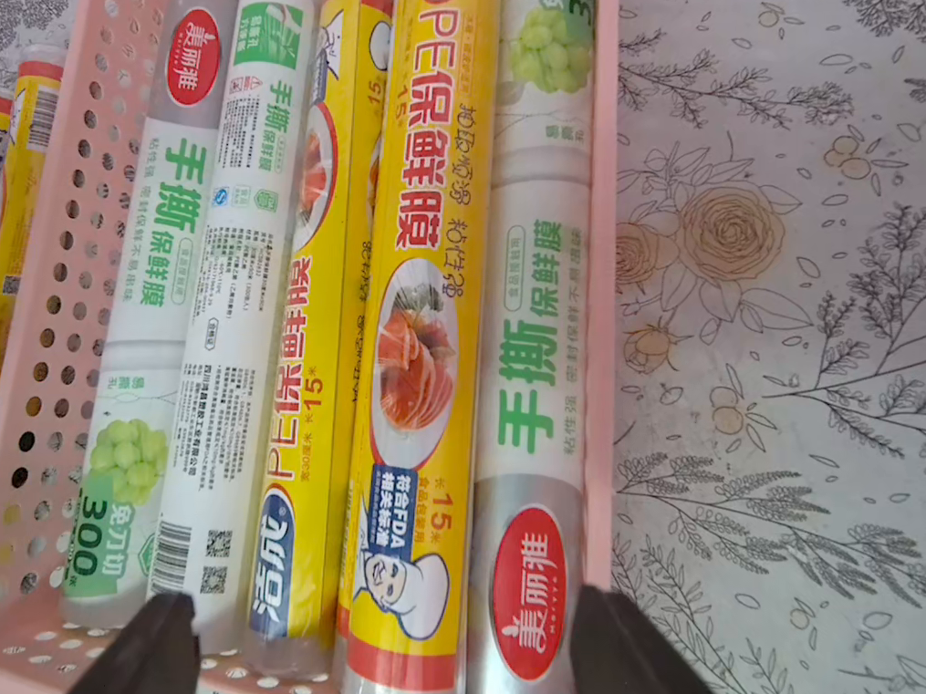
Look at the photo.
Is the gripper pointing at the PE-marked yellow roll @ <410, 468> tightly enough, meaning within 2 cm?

Nope

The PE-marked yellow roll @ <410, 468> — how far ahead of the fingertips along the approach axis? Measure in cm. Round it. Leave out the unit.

10

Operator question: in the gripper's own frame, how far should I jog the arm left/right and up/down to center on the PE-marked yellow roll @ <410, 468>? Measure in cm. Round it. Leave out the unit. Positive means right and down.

[1, 6]

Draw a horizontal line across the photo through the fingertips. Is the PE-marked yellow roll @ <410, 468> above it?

Yep

